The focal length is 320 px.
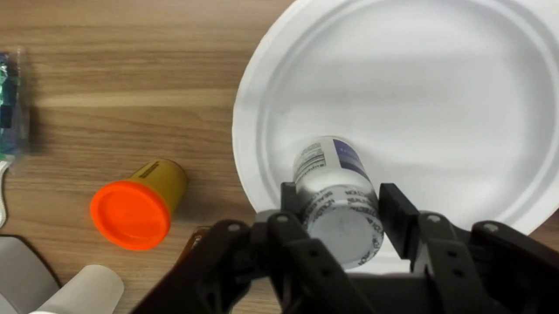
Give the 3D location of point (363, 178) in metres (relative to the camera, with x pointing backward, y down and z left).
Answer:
(-0.163, 0.010, -0.042)

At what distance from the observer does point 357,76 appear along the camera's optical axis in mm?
203

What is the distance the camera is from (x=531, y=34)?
16.9cm

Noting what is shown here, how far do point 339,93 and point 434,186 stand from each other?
0.322 feet

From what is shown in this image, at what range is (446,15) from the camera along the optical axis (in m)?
0.173

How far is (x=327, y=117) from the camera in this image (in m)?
0.216

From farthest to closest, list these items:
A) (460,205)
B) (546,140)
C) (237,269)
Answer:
1. (460,205)
2. (546,140)
3. (237,269)

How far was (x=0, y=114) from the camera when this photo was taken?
214mm

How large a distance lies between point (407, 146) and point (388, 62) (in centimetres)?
6.0

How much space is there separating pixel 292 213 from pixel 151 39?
154mm

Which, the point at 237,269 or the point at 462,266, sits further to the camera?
the point at 237,269

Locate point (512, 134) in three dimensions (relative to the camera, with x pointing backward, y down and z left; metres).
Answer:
(-0.207, -0.016, -0.150)

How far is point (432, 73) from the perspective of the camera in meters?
0.198

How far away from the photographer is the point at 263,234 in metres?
0.122

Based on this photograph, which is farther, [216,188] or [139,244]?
[216,188]

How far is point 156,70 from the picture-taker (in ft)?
0.713

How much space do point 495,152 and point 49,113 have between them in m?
0.320

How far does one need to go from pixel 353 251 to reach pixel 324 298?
0.263 ft

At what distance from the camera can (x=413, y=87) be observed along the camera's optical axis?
203mm

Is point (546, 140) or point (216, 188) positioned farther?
point (216, 188)

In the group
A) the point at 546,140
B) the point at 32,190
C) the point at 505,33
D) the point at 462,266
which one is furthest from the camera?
the point at 32,190

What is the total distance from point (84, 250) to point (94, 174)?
8.8 cm

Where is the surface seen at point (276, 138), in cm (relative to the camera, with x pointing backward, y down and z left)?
(-22.2, -1.4, 0.3)
